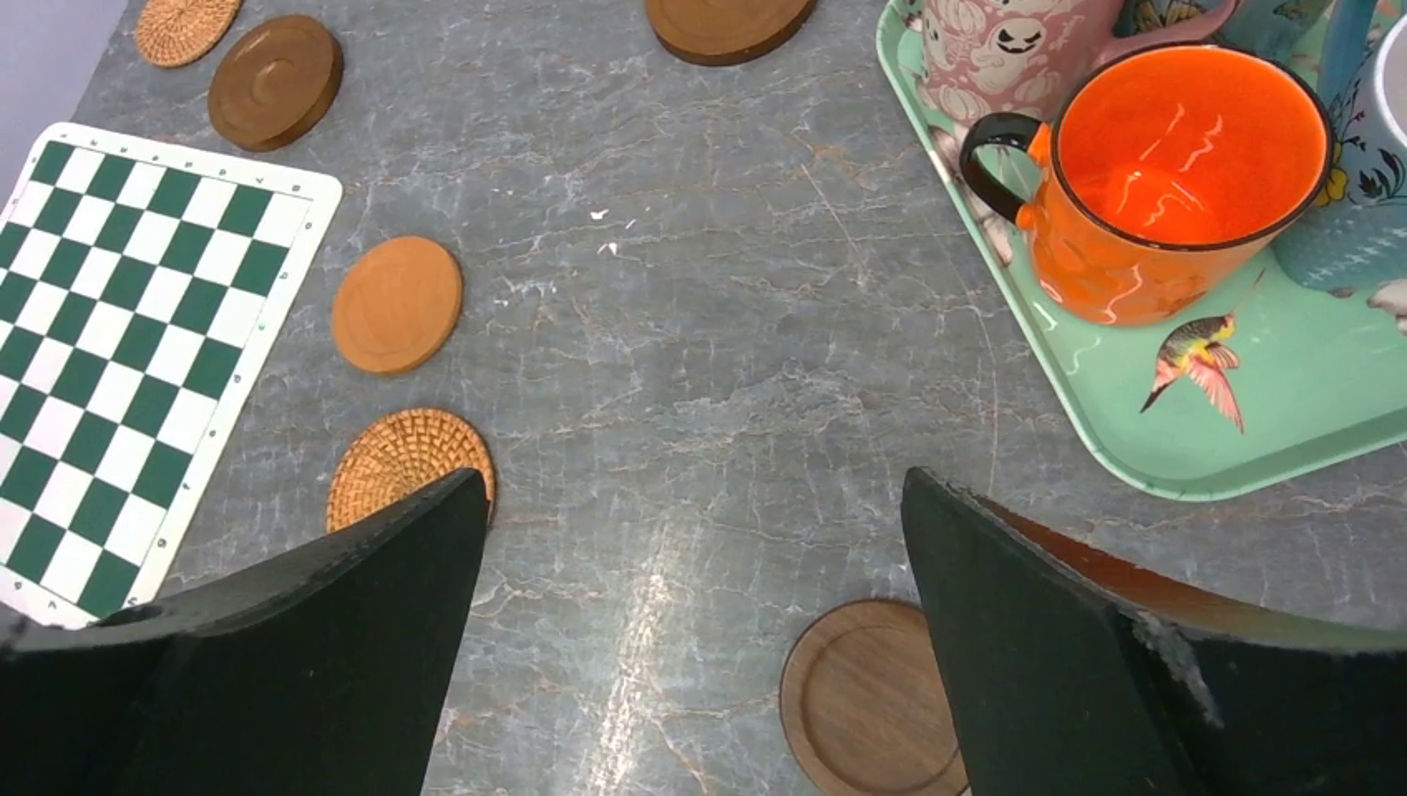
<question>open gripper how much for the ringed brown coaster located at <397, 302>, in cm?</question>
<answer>8.9</answer>
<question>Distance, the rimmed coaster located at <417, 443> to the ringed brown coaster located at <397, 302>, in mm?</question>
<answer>93</answer>
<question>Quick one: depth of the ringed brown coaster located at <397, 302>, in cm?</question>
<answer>43.8</answer>
